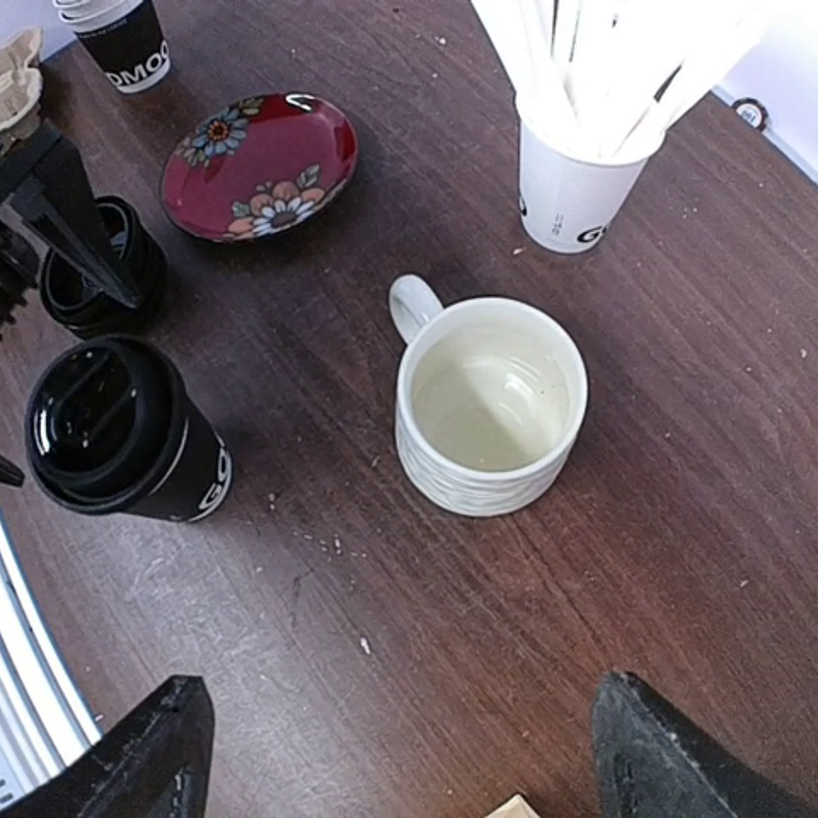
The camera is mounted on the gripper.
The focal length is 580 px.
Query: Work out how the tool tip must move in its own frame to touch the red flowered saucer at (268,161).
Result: 100 mm to the left, 94 mm up and 400 mm forward
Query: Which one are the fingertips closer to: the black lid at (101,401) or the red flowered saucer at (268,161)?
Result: the black lid
